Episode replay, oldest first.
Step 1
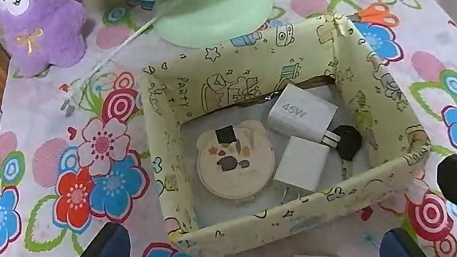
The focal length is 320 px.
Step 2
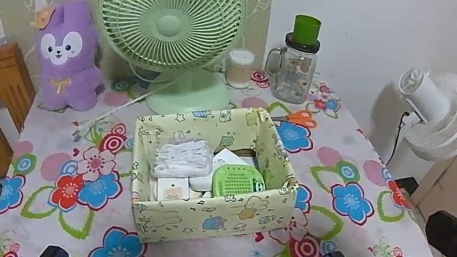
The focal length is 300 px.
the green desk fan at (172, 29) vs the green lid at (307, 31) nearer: green desk fan
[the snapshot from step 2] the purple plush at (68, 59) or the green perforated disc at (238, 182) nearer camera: green perforated disc
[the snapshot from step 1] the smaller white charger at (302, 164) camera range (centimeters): 27.9
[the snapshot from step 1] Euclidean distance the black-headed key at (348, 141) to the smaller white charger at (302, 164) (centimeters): 6.6
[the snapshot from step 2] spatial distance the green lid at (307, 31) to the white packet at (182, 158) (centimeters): 34.4
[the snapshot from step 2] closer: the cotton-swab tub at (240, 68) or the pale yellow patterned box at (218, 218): pale yellow patterned box
